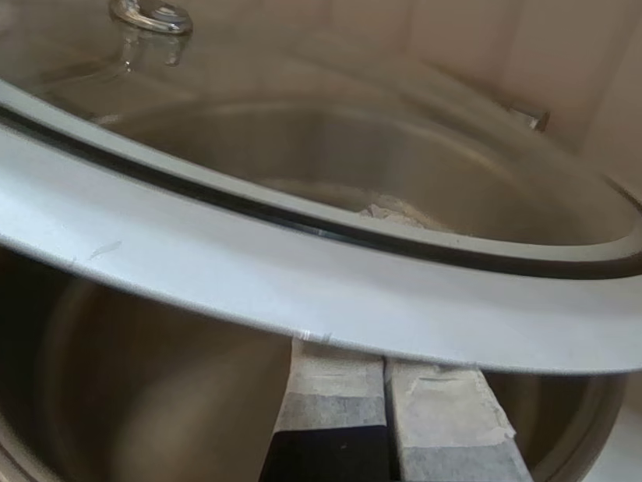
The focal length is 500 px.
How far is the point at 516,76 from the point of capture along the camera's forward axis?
1.203 ft

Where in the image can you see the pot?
[64,380]

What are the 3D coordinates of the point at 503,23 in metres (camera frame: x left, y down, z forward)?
(-0.130, -0.154, 0.355)

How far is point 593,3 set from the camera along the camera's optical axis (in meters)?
0.319

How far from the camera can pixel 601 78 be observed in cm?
33.5

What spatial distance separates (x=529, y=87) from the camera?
14.37 inches

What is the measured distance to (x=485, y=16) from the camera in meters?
0.360

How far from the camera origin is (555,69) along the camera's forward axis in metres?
0.349

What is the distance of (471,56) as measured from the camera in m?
0.379

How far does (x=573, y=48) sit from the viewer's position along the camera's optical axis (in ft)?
1.108
